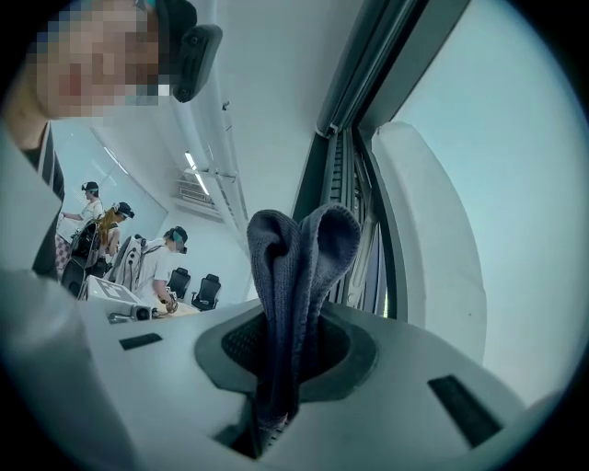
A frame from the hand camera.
Q1. Estimate the real-world distance between point 278,297 and point 184,266. I need it in centimeters. No need to be exact. Number only.
A1. 393

Q2. Of the two, point 184,266 and point 351,146, which one is farther back?
A2. point 184,266

Q3. How much distance separates the camera from point 165,215? I need it in centimeters. No need to be exact. Number only.
A3. 312

Q4. what is distance of point 398,256 to the camera
I need it in centimeters. No need to be exact. Number only.
A4. 12

Q5. depth from camera for point 278,297
I need it in centimeters. No need to be exact. Number only.
A5. 8

Q6. How far back from the lens is point 239,115? I need it in centimeters. No need to be exact. Number only.
A6. 32

Q7. So is point 188,268 further from the camera than 100 cm, would you say? Answer yes or no.
A7. yes

